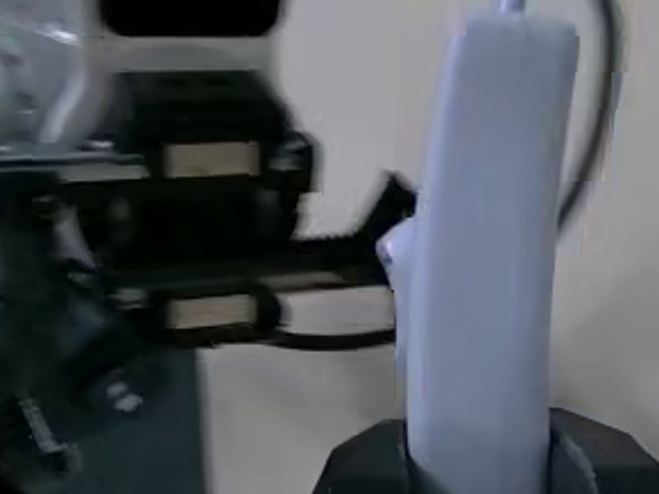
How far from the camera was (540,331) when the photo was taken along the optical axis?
0.277 feet

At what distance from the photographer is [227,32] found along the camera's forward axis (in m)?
0.194

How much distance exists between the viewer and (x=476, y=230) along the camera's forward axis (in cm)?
8.9

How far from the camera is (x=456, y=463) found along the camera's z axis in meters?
0.082

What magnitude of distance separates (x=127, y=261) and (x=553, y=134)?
127 millimetres

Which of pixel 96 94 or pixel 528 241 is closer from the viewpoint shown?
pixel 528 241

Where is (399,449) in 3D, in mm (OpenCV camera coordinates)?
(7, 19, 84)

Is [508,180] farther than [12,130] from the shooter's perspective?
No

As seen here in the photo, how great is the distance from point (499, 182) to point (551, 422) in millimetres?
25

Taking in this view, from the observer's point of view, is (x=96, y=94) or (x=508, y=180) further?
(x=96, y=94)

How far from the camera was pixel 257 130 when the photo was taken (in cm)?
19.8

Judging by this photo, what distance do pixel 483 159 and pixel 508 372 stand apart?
0.87 inches

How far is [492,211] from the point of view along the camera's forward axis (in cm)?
8.9

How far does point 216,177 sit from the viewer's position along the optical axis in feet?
0.647

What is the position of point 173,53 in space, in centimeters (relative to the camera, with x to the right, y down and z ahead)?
(-3.2, -4.0, 19.4)

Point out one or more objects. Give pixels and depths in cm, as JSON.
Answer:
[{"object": "white bar", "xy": [481, 331], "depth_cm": 8.5}]

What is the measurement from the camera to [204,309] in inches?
7.82

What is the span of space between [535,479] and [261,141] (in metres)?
0.131
